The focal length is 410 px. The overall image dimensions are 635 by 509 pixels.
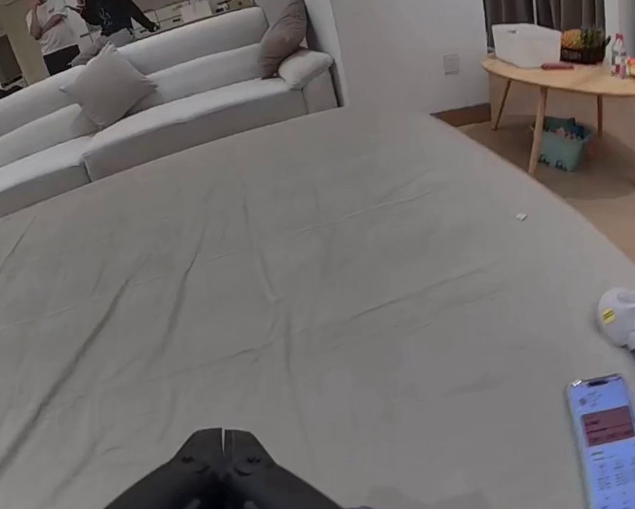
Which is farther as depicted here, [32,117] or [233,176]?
[32,117]

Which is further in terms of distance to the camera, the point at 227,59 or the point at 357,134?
the point at 227,59

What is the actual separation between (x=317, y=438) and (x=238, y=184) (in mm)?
585

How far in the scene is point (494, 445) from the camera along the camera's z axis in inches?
13.50

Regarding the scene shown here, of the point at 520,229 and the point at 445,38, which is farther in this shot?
the point at 445,38

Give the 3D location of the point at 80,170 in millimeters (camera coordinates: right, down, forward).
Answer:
(-1171, -438, 1810)

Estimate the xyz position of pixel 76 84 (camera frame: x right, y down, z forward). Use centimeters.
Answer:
(-131.6, -99.1, 193.3)

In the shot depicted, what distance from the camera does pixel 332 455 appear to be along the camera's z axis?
360 millimetres

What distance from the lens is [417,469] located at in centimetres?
33.8

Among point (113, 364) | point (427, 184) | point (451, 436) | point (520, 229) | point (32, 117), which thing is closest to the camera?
point (451, 436)

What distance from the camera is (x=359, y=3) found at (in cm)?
162.8

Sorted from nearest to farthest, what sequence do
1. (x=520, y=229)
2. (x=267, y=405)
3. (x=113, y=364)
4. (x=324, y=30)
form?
(x=267, y=405), (x=113, y=364), (x=520, y=229), (x=324, y=30)

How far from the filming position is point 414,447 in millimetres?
355

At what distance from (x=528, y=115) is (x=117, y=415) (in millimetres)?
2458

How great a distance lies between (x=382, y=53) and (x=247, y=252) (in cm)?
153.8

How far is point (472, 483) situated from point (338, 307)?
0.260 meters

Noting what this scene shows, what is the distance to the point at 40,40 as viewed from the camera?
3.129m

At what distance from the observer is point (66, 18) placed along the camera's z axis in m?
3.189

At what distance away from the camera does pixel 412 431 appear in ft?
1.209

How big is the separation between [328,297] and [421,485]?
0.862ft

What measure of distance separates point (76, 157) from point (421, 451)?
2.084 meters

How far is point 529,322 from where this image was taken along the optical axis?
44.5 cm

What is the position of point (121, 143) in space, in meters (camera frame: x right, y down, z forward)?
(-0.933, -0.553, 1.802)
